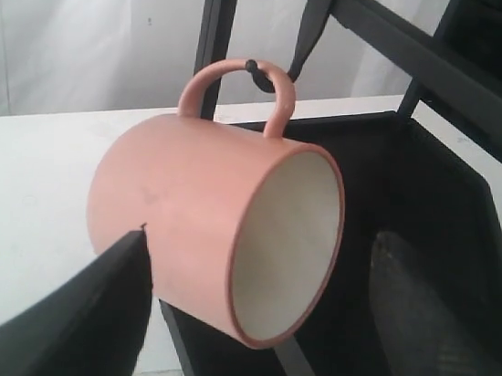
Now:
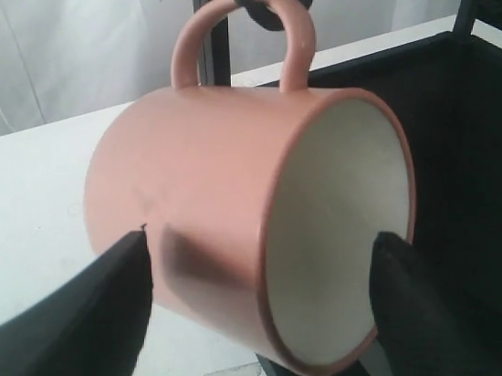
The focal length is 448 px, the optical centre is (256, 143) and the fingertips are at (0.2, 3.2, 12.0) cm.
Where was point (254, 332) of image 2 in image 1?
[217, 309]
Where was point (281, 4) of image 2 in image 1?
[276, 75]
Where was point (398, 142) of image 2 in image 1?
[337, 190]
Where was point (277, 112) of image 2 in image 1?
[259, 151]
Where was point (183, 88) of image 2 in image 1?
[186, 118]
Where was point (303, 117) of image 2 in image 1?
[277, 158]
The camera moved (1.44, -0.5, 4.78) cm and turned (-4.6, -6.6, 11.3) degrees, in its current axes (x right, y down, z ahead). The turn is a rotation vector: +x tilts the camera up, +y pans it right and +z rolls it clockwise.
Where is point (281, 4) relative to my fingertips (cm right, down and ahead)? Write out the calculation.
Same point in image 1: (276, 75)
Lens distortion: small
With the camera's turn undone = (276, 75) rotated by (4.6, 6.6, -11.3) degrees = (311, 29)
Parallax in x = 311 - 281 = 30 px
Pixels from centre = 311 - 256 = 55 px
Depth = (focal length * move right - pixels from centre * move ahead) / parallax = (448 * 1.44 - 55 * 4.78) / 30 = (645.12 - 262.9) / 30 = 382.22 / 30 = 12.7 cm
Right of the camera = (x - centre x) * depth / focal length = (281 - 256) * 12.7 / 448 = 0.7 cm
Down from the camera = (y - centre y) * depth / focal length = (4 - 143) * 12.7 / 448 = -3.9 cm
Offset = (right, down, depth) - fingertips = (0.7, -3.9, 12.7) - (0.2, 3.2, 12.0) = (0.5, -7.1, 0.7) cm
Between the fingers? no
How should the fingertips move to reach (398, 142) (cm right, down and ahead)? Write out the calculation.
Same point in image 1: (337, 190)
Lens distortion: small
With the camera's turn undone = (337, 190) rotated by (4.6, 6.6, -11.3) degrees = (395, 133)
Parallax in y = 133 - 142 = -9 px, too small to triangulate
Depth ≈ 15.7 cm
Right of the camera = (x - centre x) * depth / focal length = (398 - 256) * 15.7 / 448 = 5.0 cm
Down from the camera = (y - centre y) * depth / focal length = (142 - 143) * 15.7 / 448 = 0.0 cm
Offset = (right, down, depth) - fingertips = (5.0, 0.0, 15.7) - (0.2, 3.2, 12.0) = (4.8, -3.2, 3.7) cm
Between the fingers? no
